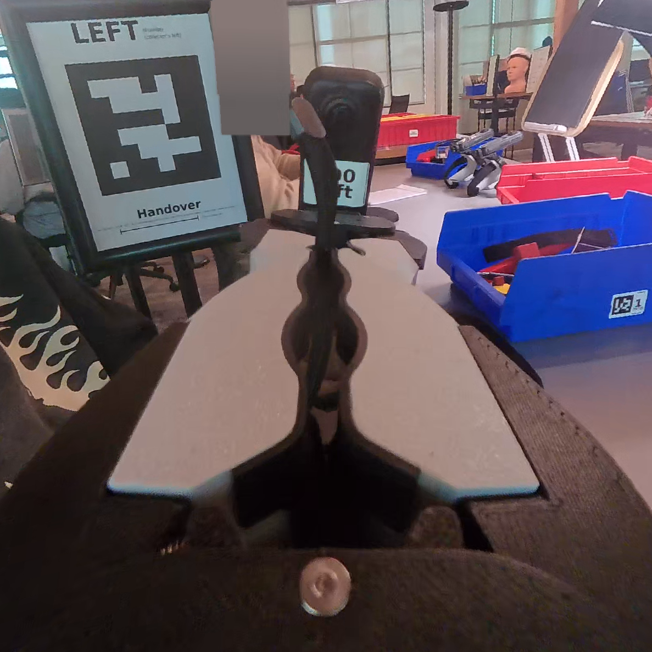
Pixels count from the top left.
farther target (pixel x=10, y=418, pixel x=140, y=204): Pixel x=140, y=204.
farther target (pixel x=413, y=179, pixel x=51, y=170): Pixel x=413, y=179.
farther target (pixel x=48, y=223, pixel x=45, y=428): Pixel x=48, y=223.
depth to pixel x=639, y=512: 65 mm.
